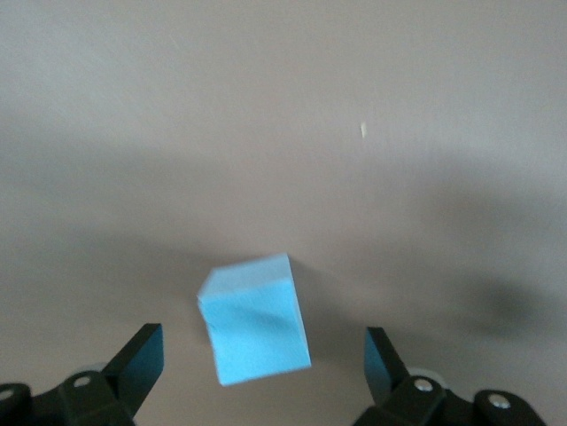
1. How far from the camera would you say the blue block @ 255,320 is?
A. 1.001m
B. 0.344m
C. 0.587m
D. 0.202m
D.
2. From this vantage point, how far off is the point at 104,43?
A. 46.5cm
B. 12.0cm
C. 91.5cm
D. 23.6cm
D.
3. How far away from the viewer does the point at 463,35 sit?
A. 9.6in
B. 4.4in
A.
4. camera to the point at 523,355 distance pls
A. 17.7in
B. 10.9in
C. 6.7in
B.
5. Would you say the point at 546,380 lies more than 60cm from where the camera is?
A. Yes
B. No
B.
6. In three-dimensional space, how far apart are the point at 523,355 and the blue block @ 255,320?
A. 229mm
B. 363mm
A.
